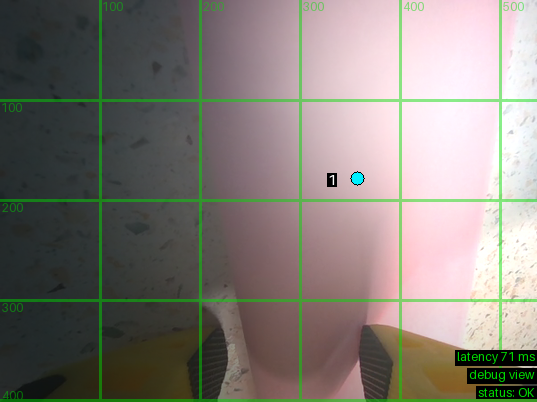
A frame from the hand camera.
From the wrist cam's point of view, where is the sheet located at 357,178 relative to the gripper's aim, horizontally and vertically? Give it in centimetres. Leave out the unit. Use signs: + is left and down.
(-1.6, -4.1)
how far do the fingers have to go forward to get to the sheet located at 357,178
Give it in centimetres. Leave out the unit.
1.4
